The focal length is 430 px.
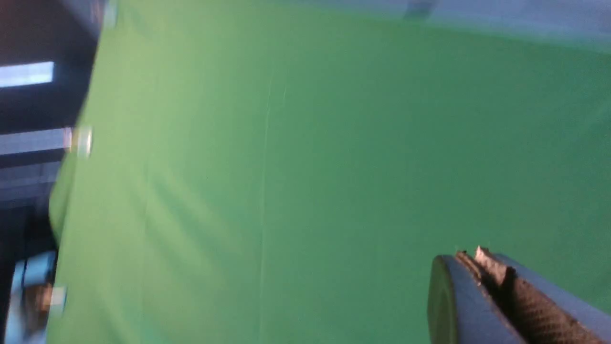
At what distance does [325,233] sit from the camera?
0.515 meters

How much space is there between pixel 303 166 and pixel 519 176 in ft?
0.840

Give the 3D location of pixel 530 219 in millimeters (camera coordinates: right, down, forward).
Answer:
(254, 48, 495)

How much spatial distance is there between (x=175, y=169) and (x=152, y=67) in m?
0.151

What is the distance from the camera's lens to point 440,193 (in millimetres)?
512

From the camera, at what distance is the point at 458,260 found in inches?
4.27

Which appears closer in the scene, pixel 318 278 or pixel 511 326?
pixel 511 326

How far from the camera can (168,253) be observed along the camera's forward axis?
0.547 metres

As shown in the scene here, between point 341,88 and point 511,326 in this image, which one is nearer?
point 511,326

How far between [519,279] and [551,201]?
0.462 m

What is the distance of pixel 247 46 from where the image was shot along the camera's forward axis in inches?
23.21

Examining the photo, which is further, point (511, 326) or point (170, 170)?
point (170, 170)

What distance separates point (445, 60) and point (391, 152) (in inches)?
5.65

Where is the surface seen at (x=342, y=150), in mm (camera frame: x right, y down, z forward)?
(43, -33, 539)

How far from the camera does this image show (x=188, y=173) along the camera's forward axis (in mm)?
565

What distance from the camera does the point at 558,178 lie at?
1.658 feet

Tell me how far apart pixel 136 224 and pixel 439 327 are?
524 millimetres

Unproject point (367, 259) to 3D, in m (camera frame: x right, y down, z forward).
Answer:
(0.070, 0.096, 0.502)

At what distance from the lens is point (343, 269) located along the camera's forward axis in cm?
50.2

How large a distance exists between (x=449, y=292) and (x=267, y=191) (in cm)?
44.4

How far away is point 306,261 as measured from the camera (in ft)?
1.673
